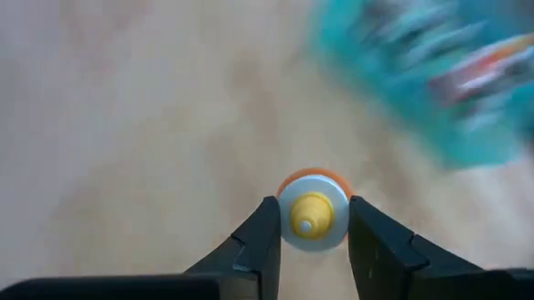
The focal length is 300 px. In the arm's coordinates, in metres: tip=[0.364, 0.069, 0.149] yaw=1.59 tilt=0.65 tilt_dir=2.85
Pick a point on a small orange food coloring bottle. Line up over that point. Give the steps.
Small orange food coloring bottle: pixel (313, 218)
Spot straight below the gripper: (320, 214)
Offset right in the picture ≈ -0.007 m
Offset up in the picture ≈ -0.003 m
Picture right, in the arm's axes = (cos(yaw), sin(yaw)) = (cos(1.59), sin(1.59)) = (-0.019, 1.000)
Picture up, in the arm's axes = (-sin(yaw), cos(yaw)) = (-1.000, -0.019)
Move = offset right * picture right + offset up * picture up = -0.007 * (-0.019, 1.000) + (-0.003) * (-1.000, -0.019) = (0.003, -0.007) m
New position = tip + move = (0.364, 0.069) + (0.003, -0.007) = (0.367, 0.062) m
Length of the move = sqrt(0.003^2 + (-0.007)^2) = 0.008 m
Lined up before moving (within 0.02 m)? 0.008 < 0.02, so yes
